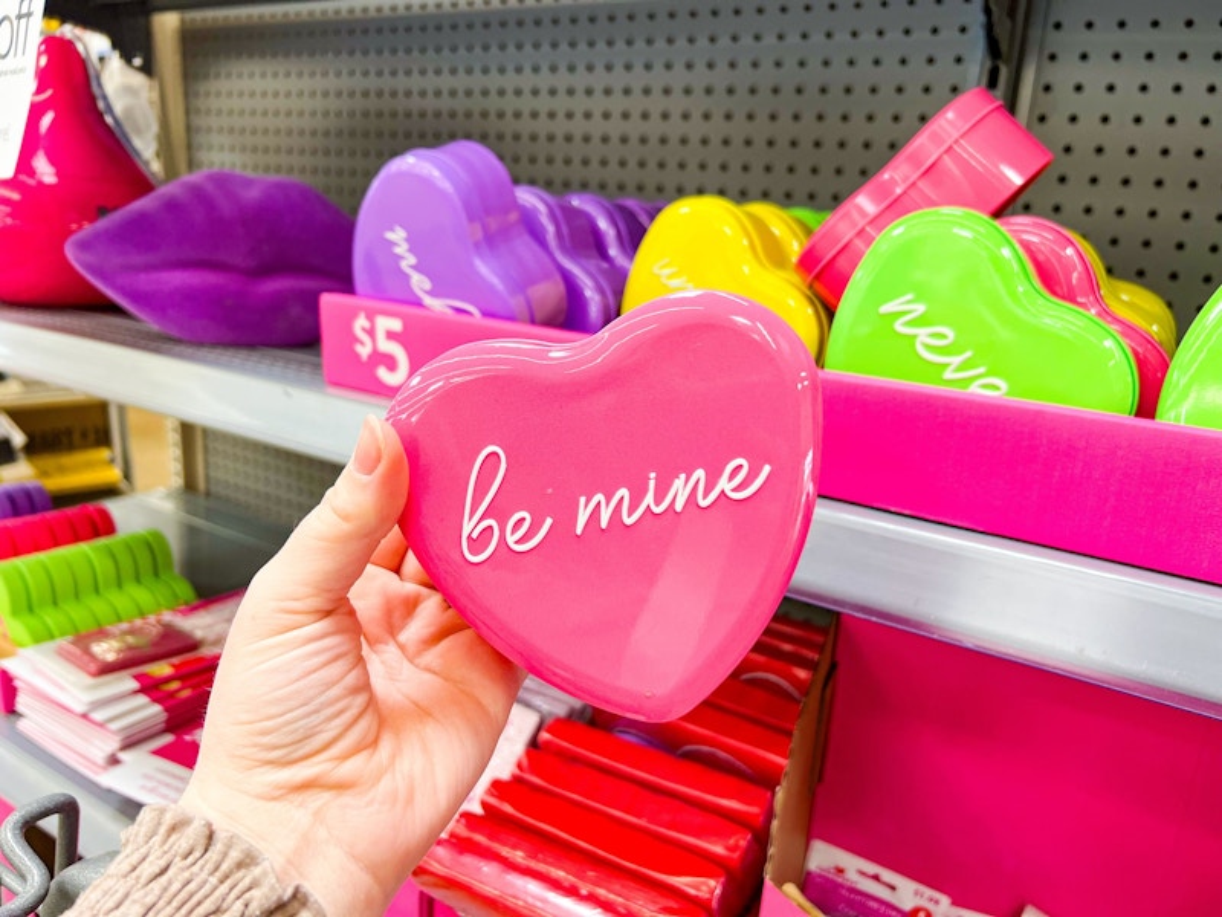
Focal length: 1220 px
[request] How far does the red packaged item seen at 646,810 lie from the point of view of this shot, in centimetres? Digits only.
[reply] 54.6
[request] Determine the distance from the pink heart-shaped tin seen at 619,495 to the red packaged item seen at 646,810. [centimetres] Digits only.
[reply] 20.6
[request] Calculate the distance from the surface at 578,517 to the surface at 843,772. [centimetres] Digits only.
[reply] 28.3
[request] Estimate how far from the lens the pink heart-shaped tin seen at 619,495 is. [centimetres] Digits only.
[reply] 40.0
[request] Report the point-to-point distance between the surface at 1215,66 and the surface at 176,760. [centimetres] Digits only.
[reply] 67.4
